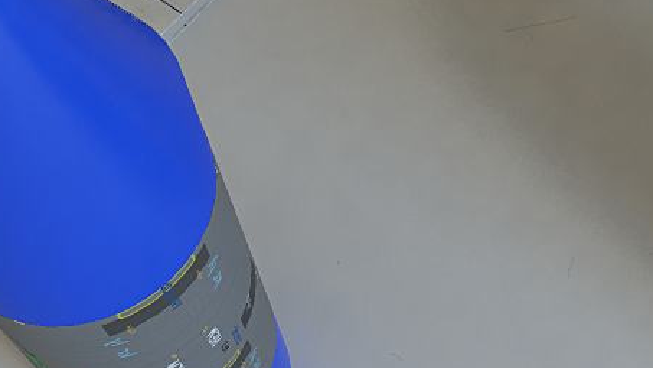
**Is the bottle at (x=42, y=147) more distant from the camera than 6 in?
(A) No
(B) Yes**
B

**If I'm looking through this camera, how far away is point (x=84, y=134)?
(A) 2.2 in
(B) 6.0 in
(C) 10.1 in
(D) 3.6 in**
C

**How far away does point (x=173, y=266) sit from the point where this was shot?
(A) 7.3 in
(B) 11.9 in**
B

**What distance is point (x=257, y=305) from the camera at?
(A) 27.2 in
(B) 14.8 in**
B

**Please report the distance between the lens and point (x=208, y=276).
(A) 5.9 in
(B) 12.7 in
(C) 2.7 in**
B

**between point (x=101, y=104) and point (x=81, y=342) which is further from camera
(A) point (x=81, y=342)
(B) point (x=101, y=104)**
A

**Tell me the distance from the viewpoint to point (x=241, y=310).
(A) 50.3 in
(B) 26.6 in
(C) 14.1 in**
C

